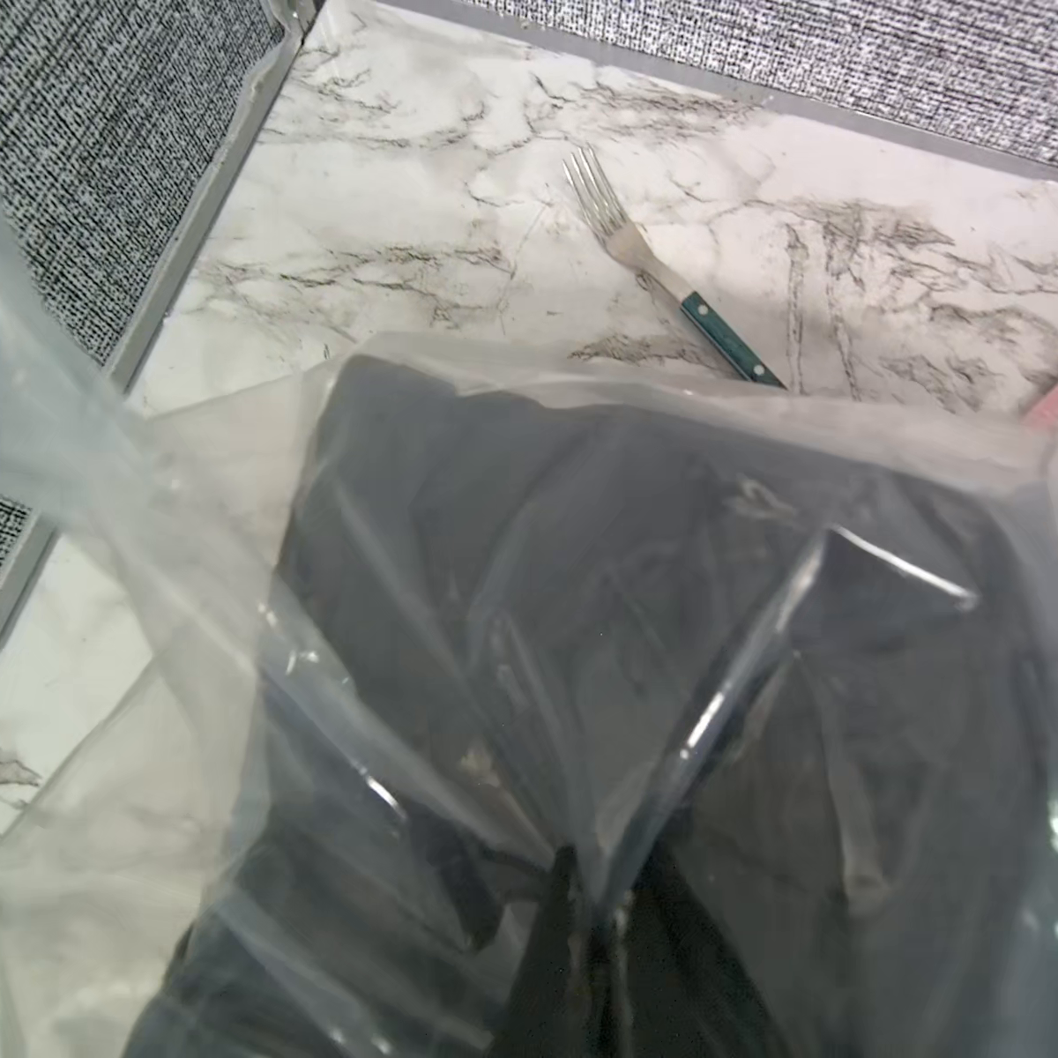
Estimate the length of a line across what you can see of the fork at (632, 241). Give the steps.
Real size ≈ 16.8 cm
Endpoints: (567, 161), (744, 378)
Apparent size = sqrt((744 - 567)^2 + (378 - 161)^2) = 280 px
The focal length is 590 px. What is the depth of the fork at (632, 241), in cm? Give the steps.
Depth = focal length * real size / apparent size = 590 * 16.8 / 280 = 35.4 cm
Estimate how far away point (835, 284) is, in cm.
35.0
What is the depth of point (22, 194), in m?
0.293
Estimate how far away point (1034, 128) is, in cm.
39.0
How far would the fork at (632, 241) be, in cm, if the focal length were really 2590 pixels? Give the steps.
Depth = focal length * real size / apparent size = 2590 * 16.8 / 280 = 155.4 cm
